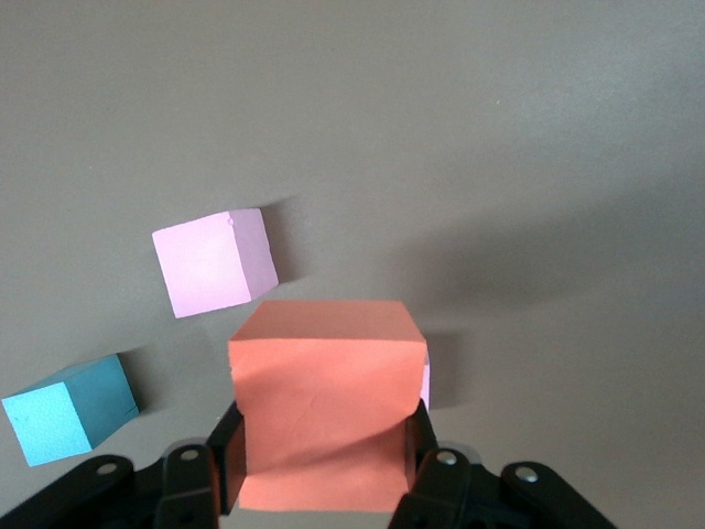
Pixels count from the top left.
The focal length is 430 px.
Does the orange block @ [328, 371] or the blue block @ [62, 416] sit farther from the camera?
the blue block
Planning a pinch grasp on the lilac block @ [216, 263]: how wide is it? Report lengths in m.
0.080 m
